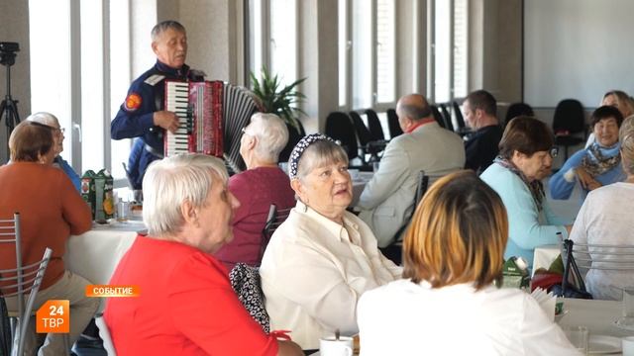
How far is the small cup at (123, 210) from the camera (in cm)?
873.4
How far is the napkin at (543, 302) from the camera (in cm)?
431.0
